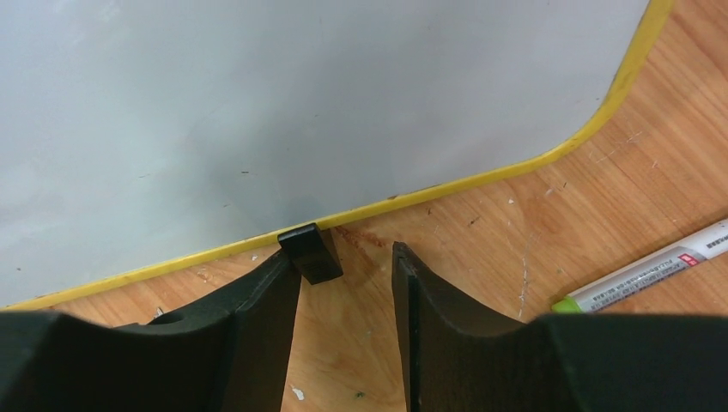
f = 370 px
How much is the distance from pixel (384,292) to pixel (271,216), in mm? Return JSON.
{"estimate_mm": 56}
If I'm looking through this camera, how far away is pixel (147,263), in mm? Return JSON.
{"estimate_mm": 152}
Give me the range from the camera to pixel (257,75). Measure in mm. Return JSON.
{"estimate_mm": 134}
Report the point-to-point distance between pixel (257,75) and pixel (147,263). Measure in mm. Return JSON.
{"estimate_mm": 90}
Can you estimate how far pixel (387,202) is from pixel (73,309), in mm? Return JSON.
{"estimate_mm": 142}
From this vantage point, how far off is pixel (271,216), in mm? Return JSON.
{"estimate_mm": 154}
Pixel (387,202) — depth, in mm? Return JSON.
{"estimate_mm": 151}
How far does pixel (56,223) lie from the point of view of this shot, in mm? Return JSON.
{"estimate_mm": 149}
